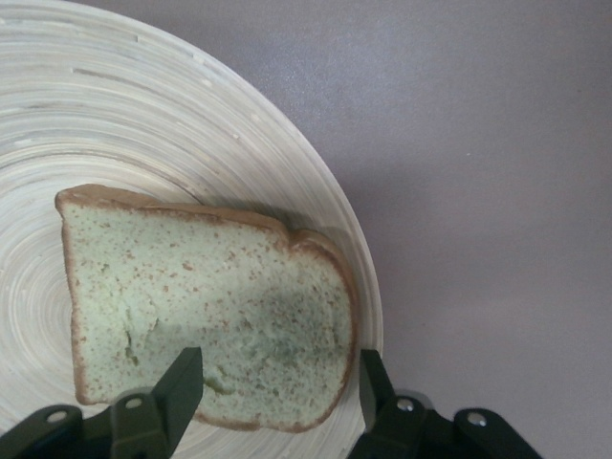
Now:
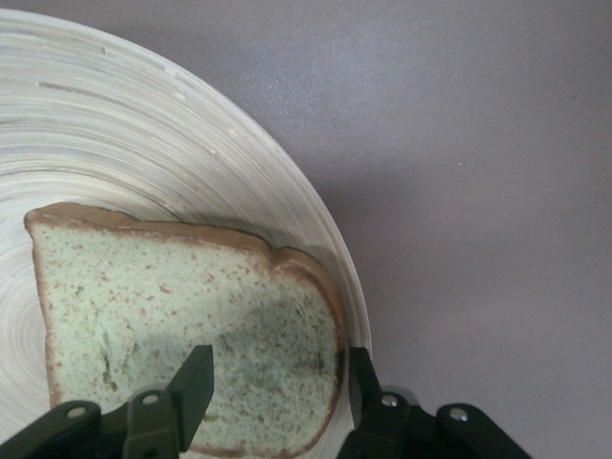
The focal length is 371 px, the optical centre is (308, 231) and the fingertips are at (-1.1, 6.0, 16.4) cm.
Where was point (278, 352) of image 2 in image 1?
[295, 327]
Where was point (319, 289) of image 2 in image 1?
[336, 266]
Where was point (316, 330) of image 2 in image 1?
[331, 306]
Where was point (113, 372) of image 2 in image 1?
[135, 347]
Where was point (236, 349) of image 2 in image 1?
[254, 324]
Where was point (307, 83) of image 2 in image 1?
[323, 74]
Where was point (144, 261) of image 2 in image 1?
[169, 239]
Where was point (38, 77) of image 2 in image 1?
[73, 64]
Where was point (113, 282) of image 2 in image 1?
[138, 260]
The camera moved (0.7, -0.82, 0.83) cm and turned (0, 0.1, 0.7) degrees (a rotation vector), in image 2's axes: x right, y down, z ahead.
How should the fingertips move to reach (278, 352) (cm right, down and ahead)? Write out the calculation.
Match in image 1: (295, 327)
Lens distortion: small
With the camera's turn undone = (295, 327) rotated by (0, -0.1, -0.7) degrees = (296, 327)
Disparity in y = 327 − 352 = -25 px
Pixels from centre = 327 − 231 = 96 px
Depth = (focal length × move down − pixels from centre × move ahead) ÷ disparity = (371 × (-0.82) − 96 × 0.83) ÷ (-25) = (-304.22 − 79.68) ÷ (-25) = -383.9 ÷ (-25) = 15.4 cm
Right of the camera = (x − centre x) × depth ÷ focal length = (278 − 308) × 15.4 ÷ 371 = -1.2 cm
Down from the camera = (y − centre y) × depth ÷ focal length = (352 − 231) × 15.4 ÷ 371 = 5.0 cm
Offset = (right, down, depth) − fingertips = (-1.2, 5.0, 15.4) − (-1.1, 6.0, 16.4) = (-0.1, -1.0, -1.0) cm
If I closed now, would that point be between the fingertips? maybe
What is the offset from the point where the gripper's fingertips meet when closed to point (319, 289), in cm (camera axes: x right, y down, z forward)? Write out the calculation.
Match in image 1: (336, 266)
Lens distortion: small
With the camera's turn undone = (336, 266) rotated by (0, -0.1, -0.7) degrees = (336, 266)
Disparity in y = 266 − 289 = -23 px
Pixels from centre = 266 − 231 = 35 px
Depth = (focal length × move down − pixels from centre × move ahead) ÷ disparity = (371 × (-0.82) − 35 × 0.83) ÷ (-23) = (-304.22 − 29.05) ÷ (-23) = -333.27 ÷ (-23) = 14.5 cm
Right of the camera = (x − centre x) × depth ÷ focal length = (319 − 308) × 14.5 ÷ 371 = 0.4 cm
Down from the camera = (y − centre y) × depth ÷ focal length = (289 − 231) × 14.5 ÷ 371 = 2.3 cm
Offset = (right, down, depth) − fingertips = (0.4, 2.3, 14.5) − (-1.1, 6.0, 16.4) = (1.5, -3.7, -1.9) cm
If I closed now, would that point be between the fingertips? no
